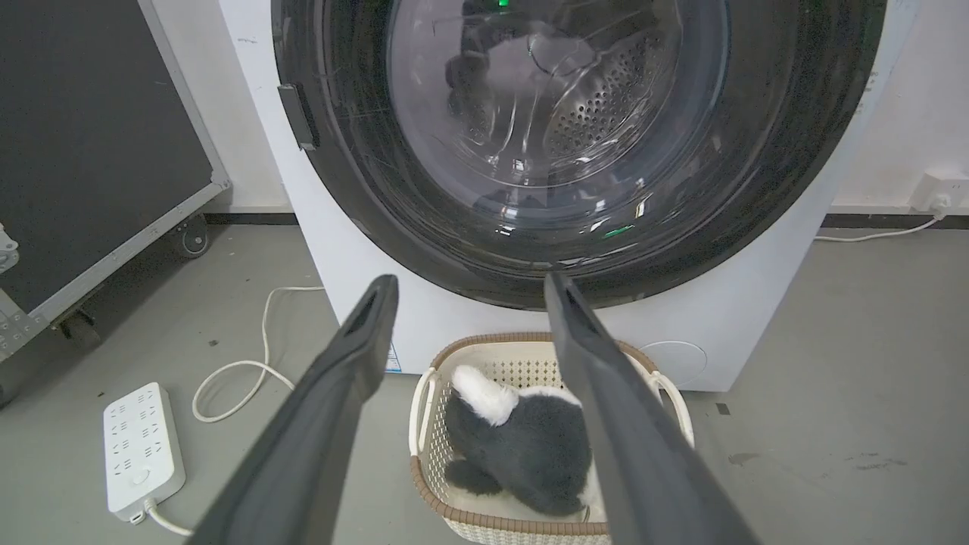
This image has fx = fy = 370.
Quick check: is the power strip at 142,455 less than 25 cm wide? Yes or no?
yes
With the power strip at 142,455 as the goal, is the required motion of the washing machine at 607,141 to the left or to the right in the image?
left
In the frame, which way do you look from the power strip at 142,455 to find the washing machine at 607,141: down or up?
up
